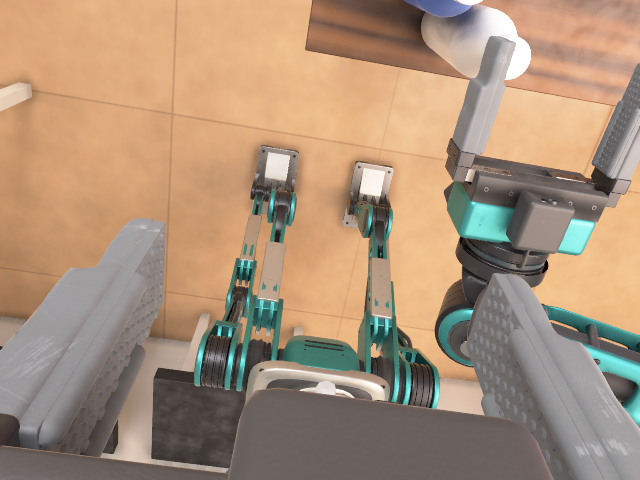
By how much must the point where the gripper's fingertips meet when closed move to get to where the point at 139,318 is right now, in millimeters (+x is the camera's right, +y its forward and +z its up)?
(-48, -23, -6)

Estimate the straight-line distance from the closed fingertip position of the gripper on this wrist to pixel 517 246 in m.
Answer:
0.24

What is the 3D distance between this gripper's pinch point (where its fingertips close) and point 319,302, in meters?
1.62

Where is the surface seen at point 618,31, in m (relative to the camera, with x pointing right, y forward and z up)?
(0.375, 0.660, 0.262)

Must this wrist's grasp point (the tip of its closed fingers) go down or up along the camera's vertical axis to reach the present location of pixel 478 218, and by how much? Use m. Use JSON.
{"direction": "up", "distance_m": 0.029}

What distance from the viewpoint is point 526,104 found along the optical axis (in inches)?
56.99

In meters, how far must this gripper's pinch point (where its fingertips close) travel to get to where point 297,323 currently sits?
1.67

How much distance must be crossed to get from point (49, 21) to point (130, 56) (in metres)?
0.21

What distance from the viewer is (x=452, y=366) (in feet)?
6.19

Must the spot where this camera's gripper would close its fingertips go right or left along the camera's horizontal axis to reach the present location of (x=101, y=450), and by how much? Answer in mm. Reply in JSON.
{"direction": "left", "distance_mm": 47}

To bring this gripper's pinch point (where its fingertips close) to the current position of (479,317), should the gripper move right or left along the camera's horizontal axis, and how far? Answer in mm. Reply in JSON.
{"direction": "right", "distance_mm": 47}

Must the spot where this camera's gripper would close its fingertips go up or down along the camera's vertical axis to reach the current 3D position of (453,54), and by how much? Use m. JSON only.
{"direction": "up", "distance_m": 0.191}

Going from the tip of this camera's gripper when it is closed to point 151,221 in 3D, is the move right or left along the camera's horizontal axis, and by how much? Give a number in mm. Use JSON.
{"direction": "left", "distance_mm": 48}

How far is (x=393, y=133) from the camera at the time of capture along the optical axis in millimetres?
1489

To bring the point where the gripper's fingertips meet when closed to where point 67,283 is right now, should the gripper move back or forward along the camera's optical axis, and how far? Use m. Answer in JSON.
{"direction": "back", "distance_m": 0.043}

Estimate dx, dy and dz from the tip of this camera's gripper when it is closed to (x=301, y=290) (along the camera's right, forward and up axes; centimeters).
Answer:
(-6.3, 158.3, -15.3)

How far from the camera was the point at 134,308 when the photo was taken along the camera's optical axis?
0.12 meters

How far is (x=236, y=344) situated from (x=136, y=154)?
0.90 meters

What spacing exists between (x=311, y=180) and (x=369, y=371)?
825 mm

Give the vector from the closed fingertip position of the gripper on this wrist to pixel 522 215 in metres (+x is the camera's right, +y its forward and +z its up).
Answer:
(0.135, 0.197, 0.031)
